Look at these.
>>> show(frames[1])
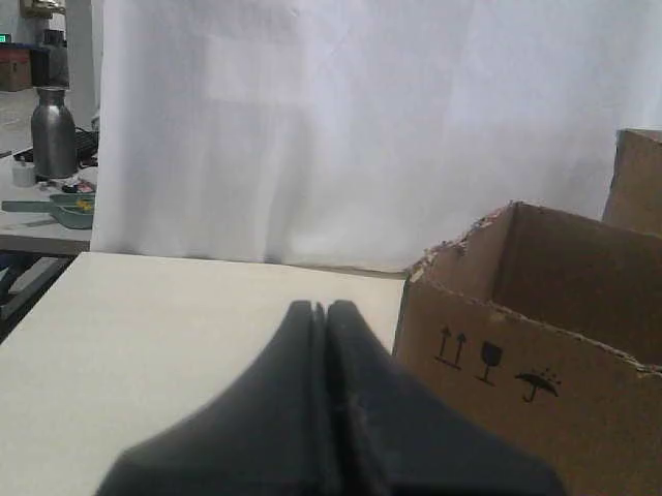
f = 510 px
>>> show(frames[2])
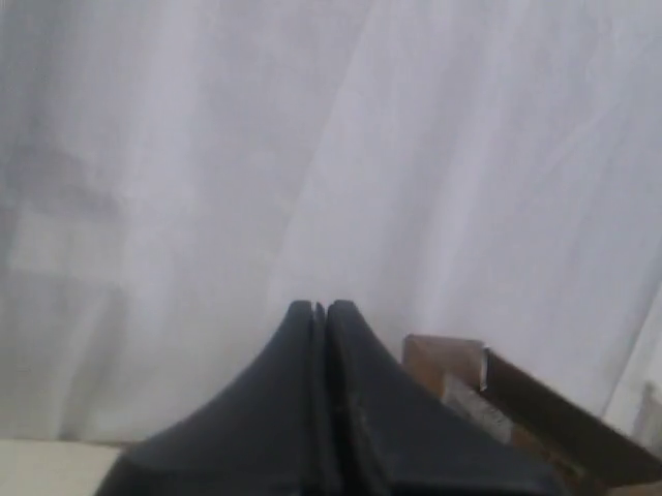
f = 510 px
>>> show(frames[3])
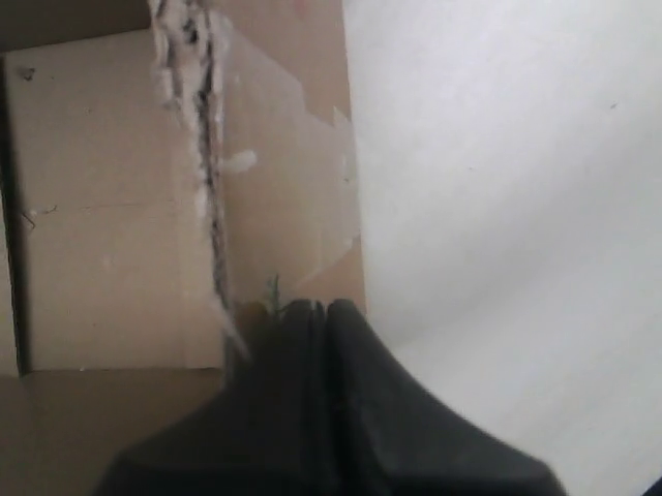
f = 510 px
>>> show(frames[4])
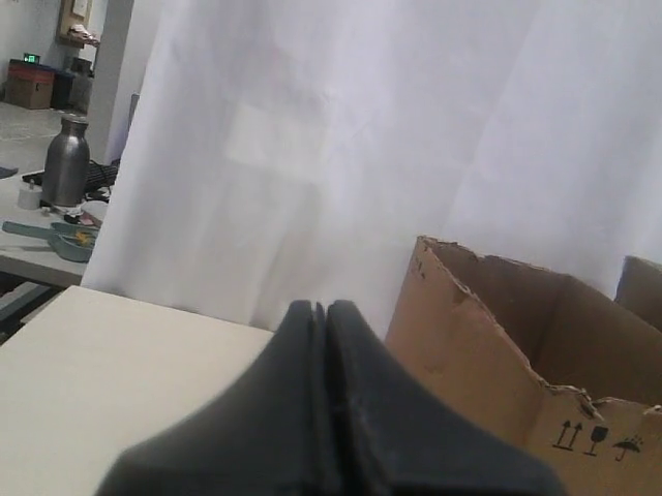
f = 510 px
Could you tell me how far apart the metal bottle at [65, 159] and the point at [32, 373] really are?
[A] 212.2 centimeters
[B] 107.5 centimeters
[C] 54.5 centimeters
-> C
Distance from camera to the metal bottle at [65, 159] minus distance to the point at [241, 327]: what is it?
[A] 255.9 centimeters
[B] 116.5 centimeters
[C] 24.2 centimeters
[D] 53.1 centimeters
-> C
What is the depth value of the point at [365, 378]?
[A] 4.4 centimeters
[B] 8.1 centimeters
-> B
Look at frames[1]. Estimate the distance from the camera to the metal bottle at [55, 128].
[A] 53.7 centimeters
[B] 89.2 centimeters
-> B
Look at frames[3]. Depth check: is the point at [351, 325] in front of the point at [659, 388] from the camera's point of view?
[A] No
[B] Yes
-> B
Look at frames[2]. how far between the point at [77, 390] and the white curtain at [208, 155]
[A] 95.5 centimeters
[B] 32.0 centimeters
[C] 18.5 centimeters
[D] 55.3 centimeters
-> B
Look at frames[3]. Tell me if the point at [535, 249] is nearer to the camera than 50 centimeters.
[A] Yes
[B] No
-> A
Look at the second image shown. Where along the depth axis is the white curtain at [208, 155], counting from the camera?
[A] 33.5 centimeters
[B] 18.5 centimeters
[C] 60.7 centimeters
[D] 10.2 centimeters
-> C
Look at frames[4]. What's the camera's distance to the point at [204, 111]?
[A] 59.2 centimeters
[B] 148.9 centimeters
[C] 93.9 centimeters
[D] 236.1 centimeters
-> A
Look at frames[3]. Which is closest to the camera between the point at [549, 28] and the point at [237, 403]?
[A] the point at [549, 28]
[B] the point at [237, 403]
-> B
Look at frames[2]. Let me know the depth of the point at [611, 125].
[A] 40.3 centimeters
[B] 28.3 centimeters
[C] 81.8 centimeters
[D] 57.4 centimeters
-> C
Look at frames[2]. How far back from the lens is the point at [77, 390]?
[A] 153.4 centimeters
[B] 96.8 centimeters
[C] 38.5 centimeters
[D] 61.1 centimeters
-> D
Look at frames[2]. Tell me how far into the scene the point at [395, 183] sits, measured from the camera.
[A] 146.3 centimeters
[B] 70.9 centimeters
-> B
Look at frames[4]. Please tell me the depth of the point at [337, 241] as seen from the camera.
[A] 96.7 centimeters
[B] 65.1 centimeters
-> B
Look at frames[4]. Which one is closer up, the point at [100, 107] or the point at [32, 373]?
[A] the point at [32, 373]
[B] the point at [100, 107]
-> A
